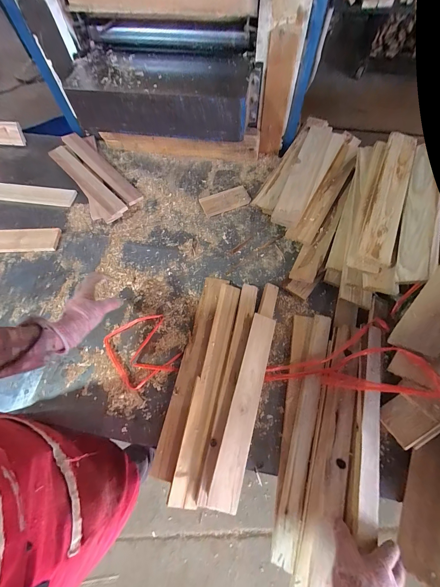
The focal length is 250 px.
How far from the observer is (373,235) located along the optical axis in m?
0.605

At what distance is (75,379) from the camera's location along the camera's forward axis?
0.614 m

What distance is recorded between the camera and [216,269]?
0.734 m

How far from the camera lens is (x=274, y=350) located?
24.85 inches

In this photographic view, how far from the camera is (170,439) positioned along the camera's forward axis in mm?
535

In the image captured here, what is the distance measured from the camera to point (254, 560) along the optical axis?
93.5 cm

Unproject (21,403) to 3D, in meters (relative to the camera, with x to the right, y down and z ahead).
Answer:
(-0.472, 0.261, 0.590)

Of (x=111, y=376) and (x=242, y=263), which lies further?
(x=242, y=263)

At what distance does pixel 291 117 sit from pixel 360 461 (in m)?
0.971

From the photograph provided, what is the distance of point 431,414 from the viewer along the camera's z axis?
44.5cm

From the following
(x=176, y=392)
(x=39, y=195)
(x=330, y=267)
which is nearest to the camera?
(x=176, y=392)

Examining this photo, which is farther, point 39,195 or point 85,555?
point 39,195

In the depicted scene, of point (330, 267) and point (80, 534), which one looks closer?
point (80, 534)

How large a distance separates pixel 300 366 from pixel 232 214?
0.517 metres

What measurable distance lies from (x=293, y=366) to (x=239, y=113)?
66.1cm

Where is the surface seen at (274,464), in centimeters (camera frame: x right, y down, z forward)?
(11.5, 36.1, 52.5)

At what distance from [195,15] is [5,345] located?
904mm

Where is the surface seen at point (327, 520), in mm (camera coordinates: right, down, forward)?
(194, 410, 448)

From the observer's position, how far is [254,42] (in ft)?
2.216

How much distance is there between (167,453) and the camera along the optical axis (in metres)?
0.523

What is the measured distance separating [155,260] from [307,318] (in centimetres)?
47.2

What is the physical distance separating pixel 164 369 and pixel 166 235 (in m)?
0.421

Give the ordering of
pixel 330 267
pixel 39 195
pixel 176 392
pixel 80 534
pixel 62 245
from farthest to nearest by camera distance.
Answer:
pixel 39 195 → pixel 62 245 → pixel 330 267 → pixel 176 392 → pixel 80 534
